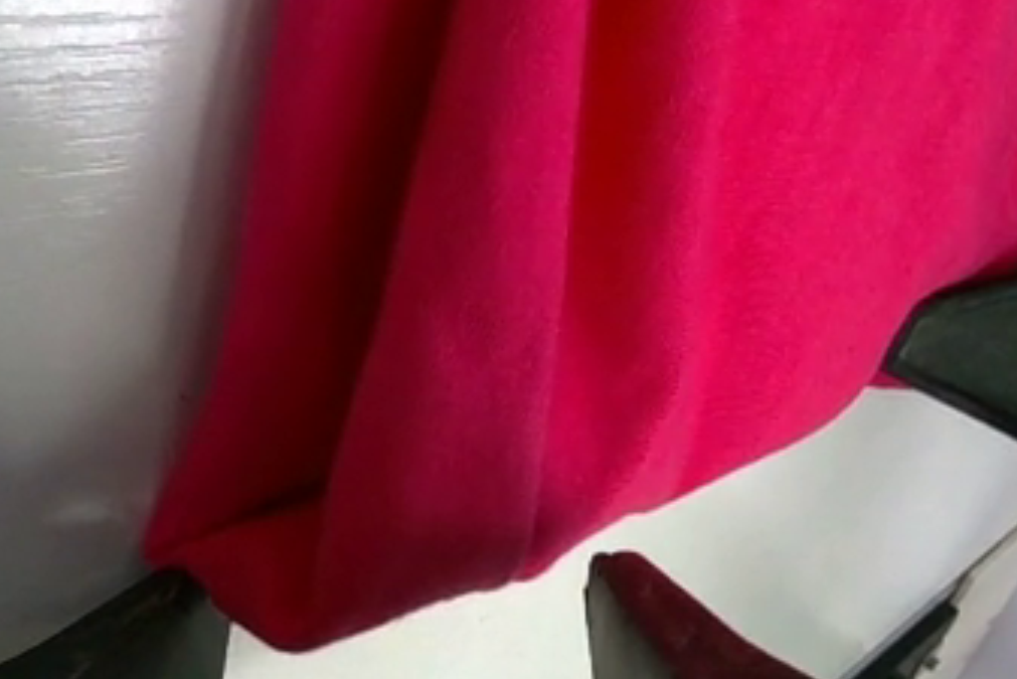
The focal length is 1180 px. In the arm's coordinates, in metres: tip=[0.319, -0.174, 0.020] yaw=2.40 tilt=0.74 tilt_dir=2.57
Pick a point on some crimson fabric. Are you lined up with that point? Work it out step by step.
Crimson fabric: pixel (713, 19)
Where the gripper would land if lowered vertically: (321, 504)
Gap right in the image ≈ 0.031 m
Gap up in the image ≈ 0.067 m
Image right, in the arm's axes = (cos(yaw), sin(yaw)) = (cos(2.40), sin(2.40)) = (-0.737, 0.675)
Image up, in the arm's axes = (-sin(yaw), cos(yaw)) = (-0.675, -0.737)
Move = gap right × image right + gap up × image up = 0.031 × (-0.737, 0.675) + 0.067 × (-0.675, -0.737) = (-0.068, -0.028) m
Target = tip + move = (0.319, -0.174) + (-0.068, -0.028) = (0.251, -0.202) m
Length of the move = √((-0.068)² + (-0.028)²) = 0.074 m
Lined up (within 0.02 m)? 0.074 ≥ 0.02, so no
